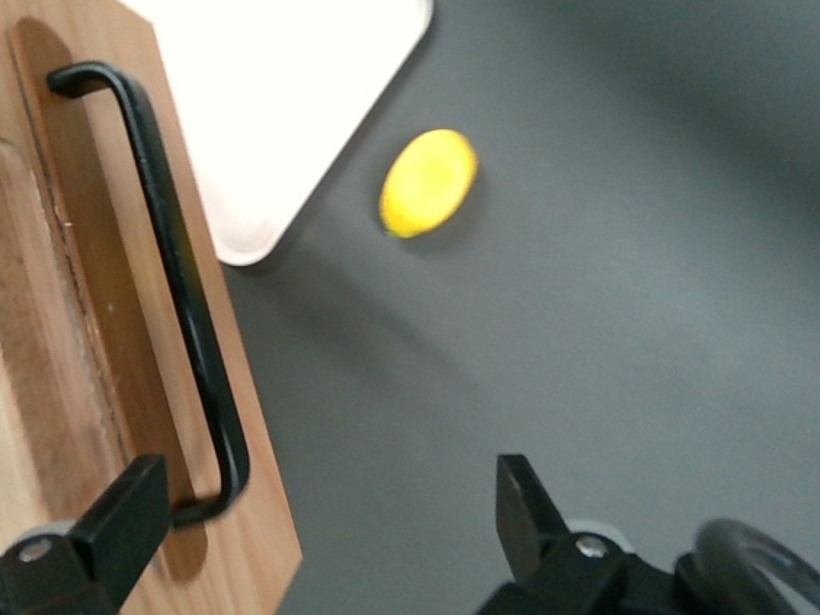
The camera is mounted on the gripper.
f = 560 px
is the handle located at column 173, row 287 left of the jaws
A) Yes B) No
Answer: A)
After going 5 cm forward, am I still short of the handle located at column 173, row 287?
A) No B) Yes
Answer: A)
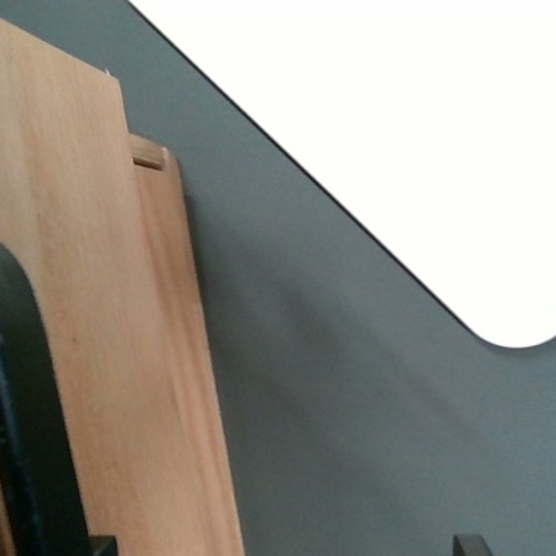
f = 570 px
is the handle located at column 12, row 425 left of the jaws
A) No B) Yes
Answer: B)
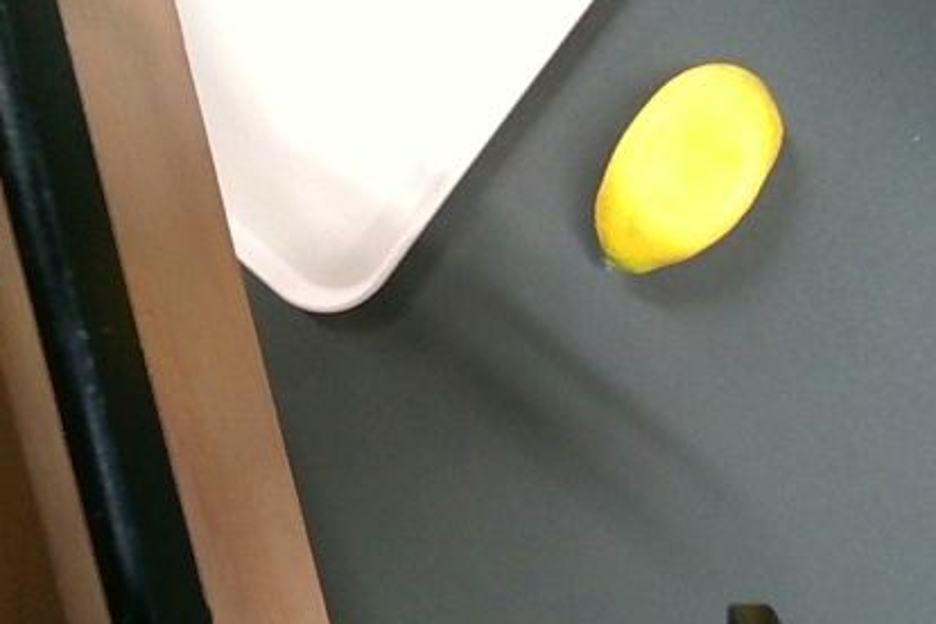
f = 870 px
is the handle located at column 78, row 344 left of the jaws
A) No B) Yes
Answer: B)
